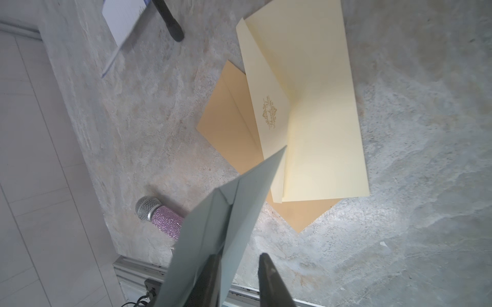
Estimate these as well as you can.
Relative to my gripper, is the glittery pink microphone at pixel (151, 210) on the left or the right? Answer: left
How far forward of the tool tip is the glittery pink microphone at pixel (151, 210), along the tool axis? Answer: 210mm
